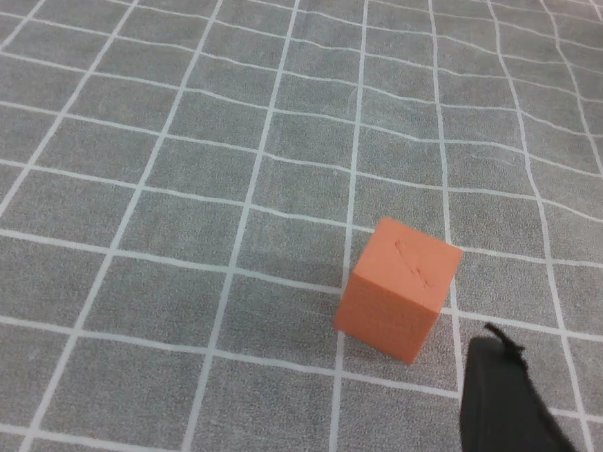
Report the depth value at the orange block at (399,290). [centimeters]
The distance between the lens and the orange block at (399,290) is 22.1 cm.

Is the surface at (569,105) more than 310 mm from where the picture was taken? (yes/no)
yes

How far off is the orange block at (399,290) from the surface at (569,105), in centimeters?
The orange block at (399,290) lies at a distance from the surface at (569,105) of about 25.0 cm.

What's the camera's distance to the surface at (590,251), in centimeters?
From the viewpoint of this photo, the surface at (590,251) is 30.8 cm away.

